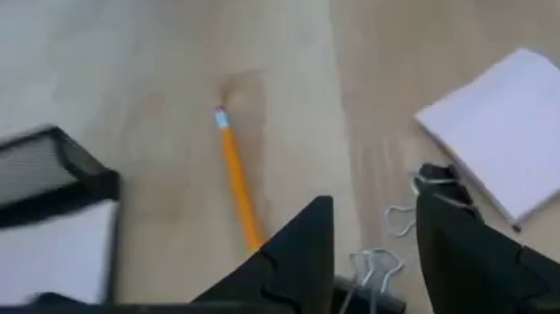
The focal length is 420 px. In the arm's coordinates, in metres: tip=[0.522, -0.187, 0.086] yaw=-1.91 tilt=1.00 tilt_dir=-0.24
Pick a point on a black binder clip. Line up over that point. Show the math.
Black binder clip: at (367, 295)
Going straight down, the gripper lands at: (386, 294)
Gap right in the image ≈ -0.007 m
Gap up in the image ≈ 0.000 m
Image right, in the arm's axes = (cos(yaw), sin(yaw)) = (cos(-1.91), sin(-1.91)) = (-0.333, -0.943)
Image up, in the arm's axes = (-sin(yaw), cos(yaw)) = (0.943, -0.333)
Move = gap right × image right + gap up × image up = -0.007 × (-0.333, -0.943) + 0.000 × (0.943, -0.333) = (0.002, 0.007) m
New position = tip + move = (0.522, -0.187) + (0.002, 0.007) = (0.524, -0.180) m
Distance to move = √(0.002² + 0.007²) = 0.007 m
Already lined up (within 0.02 m)? 0.007 < 0.02, so yes
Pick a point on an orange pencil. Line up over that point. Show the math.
Orange pencil: at (238, 179)
Going straight down, the gripper lands at: (386, 294)
Gap right in the image ≈ -0.072 m
Gap up in the image ≈ 0.062 m
Image right, in the arm's axes = (cos(yaw), sin(yaw)) = (cos(-1.91), sin(-1.91)) = (-0.333, -0.943)
Image up, in the arm's axes = (-sin(yaw), cos(yaw)) = (0.943, -0.333)
Move = gap right × image right + gap up × image up = -0.072 × (-0.333, -0.943) + 0.062 × (0.943, -0.333) = (0.082, 0.047) m
New position = tip + move = (0.522, -0.187) + (0.082, 0.047) = (0.604, -0.140) m
Distance to move = √(0.082² + 0.047²) = 0.095 m
Already lined up (within 0.02 m)? 0.095 ≥ 0.02, so no
